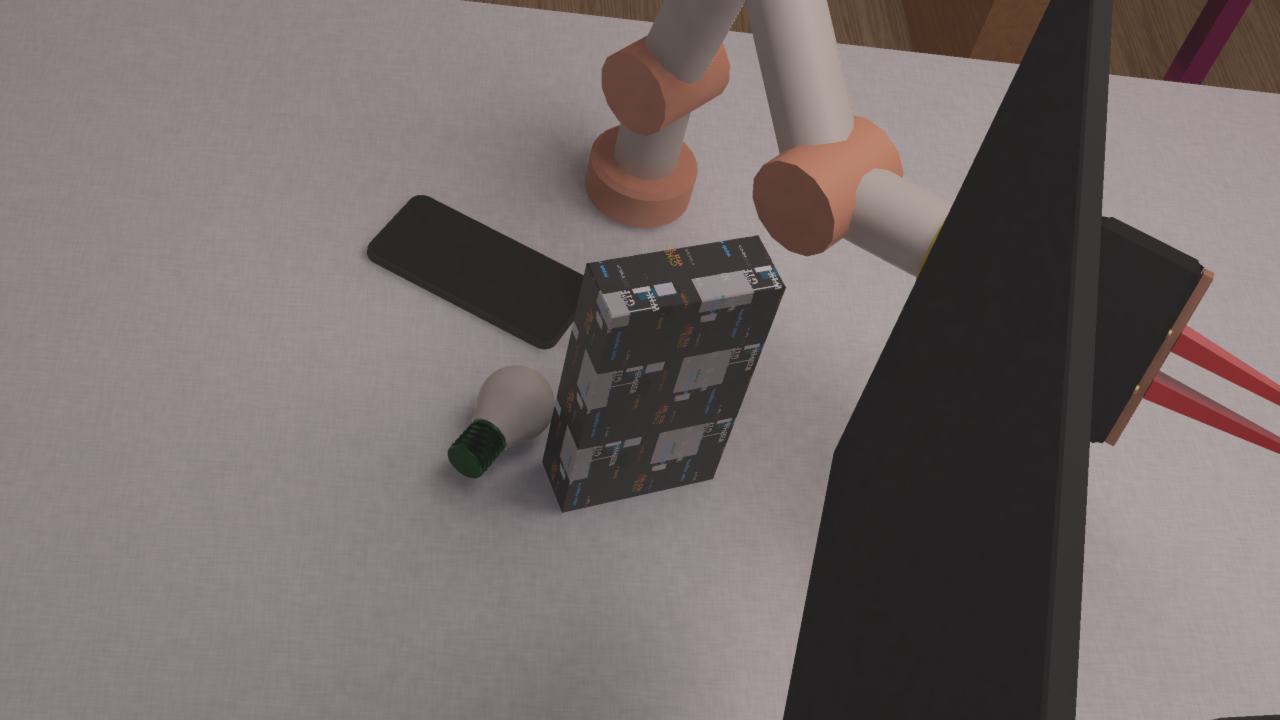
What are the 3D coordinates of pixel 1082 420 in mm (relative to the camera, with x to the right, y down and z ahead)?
(114, 16, 395)

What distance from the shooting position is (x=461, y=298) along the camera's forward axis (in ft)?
3.284

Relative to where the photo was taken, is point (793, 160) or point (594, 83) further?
point (594, 83)

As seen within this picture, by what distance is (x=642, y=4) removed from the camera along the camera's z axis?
2258 mm

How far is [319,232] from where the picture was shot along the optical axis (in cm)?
102.6

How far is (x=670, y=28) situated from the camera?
0.957 m

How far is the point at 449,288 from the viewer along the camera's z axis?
100.4 cm

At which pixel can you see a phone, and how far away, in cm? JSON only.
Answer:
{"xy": [479, 270], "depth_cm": 101.9}

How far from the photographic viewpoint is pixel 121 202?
101.1cm

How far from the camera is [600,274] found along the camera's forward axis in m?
0.795

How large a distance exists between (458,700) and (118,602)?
19.4 cm

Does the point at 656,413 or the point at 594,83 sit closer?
the point at 656,413

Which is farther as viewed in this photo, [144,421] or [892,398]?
[144,421]

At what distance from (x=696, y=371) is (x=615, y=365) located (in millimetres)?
56

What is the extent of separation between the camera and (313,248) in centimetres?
101.6

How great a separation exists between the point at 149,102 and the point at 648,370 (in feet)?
1.522

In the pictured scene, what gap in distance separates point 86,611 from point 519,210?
0.404 metres

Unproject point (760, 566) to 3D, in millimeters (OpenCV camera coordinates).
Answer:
(73, 125, 923)
